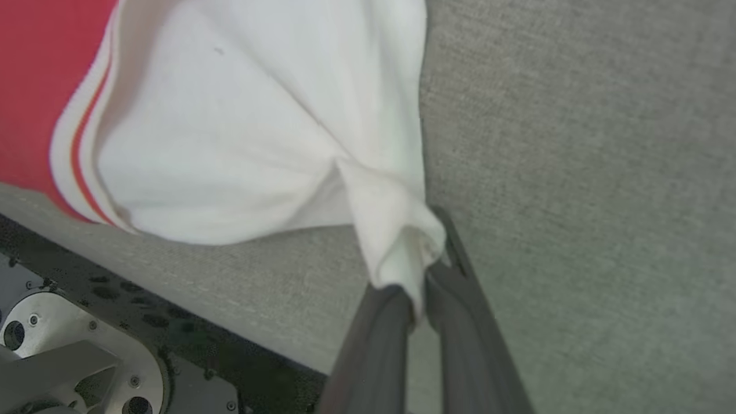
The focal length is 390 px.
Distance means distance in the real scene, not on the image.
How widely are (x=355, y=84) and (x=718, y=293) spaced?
0.12 metres

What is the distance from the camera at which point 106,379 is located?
0.38 meters

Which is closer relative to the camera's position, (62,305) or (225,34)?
(225,34)

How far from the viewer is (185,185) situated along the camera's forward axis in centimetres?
13.2

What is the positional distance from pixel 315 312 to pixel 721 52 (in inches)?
6.06

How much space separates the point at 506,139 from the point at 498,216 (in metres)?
0.02

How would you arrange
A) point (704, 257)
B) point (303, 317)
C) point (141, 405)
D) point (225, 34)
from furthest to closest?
point (141, 405)
point (303, 317)
point (225, 34)
point (704, 257)

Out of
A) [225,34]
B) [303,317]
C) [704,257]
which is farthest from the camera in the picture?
[303,317]

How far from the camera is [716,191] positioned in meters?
0.10

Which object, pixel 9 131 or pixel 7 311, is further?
pixel 7 311

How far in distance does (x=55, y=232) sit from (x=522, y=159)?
19.5cm

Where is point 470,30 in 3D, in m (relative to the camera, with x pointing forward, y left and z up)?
(0.107, -0.030, 0.052)

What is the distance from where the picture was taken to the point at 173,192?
135 millimetres

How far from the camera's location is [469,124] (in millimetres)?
109

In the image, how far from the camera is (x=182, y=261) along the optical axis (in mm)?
161

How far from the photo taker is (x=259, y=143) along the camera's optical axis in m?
0.12

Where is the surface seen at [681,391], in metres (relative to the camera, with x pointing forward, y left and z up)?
(0.107, -0.097, -0.058)

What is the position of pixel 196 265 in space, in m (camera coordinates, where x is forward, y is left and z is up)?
(0.159, 0.066, -0.023)

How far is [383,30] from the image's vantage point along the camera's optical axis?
11.1cm

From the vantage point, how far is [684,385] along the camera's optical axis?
0.11 meters

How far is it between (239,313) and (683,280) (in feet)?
0.50

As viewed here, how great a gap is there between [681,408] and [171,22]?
0.20m

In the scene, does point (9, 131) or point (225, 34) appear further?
point (9, 131)
